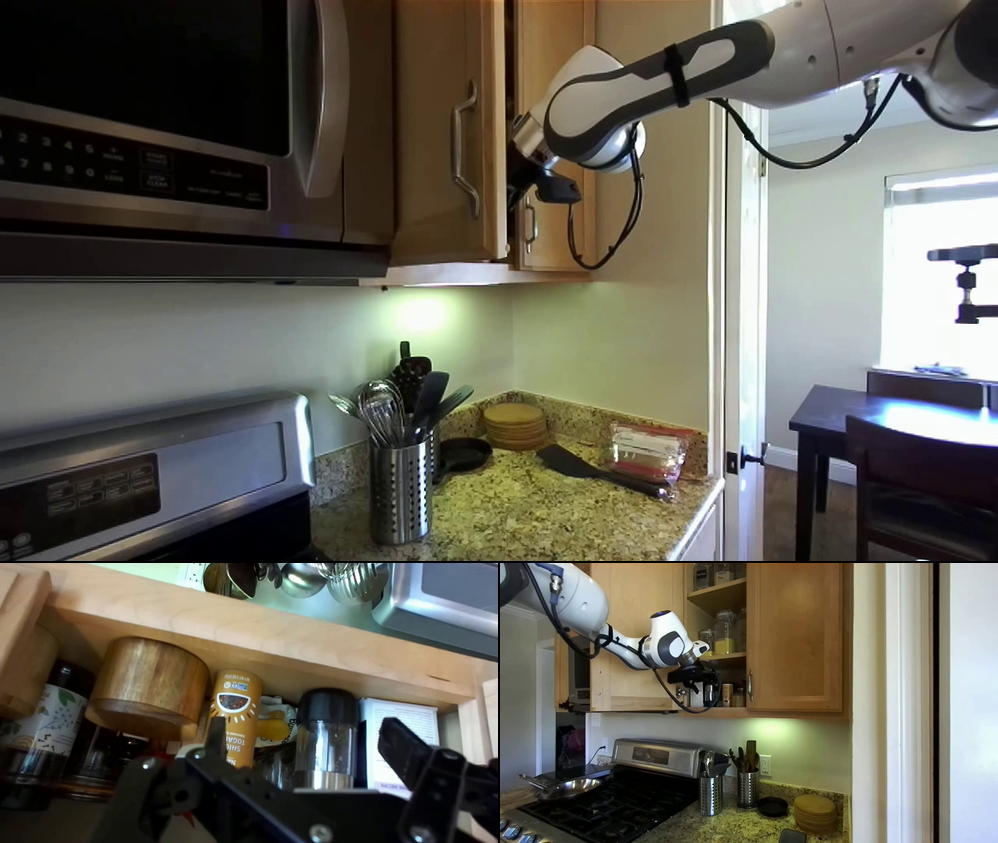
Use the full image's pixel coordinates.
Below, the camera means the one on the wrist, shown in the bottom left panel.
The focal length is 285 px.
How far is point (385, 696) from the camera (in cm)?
27.8
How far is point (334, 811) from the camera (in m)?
0.086
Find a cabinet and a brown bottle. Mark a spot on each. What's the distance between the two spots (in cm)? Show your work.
Cabinet: pixel (268, 627), depth ≈ 22.7 cm
Brown bottle: pixel (235, 726), depth ≈ 25.1 cm
Difference across the image ≈ 8.6 cm
Depth difference = 25.1 − 22.7 = 2.4 cm
Straight-line distance = √(difference across the image² + depth difference²) = √(8.6² + 2.4²) = 8.9 cm
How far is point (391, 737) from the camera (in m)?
0.149
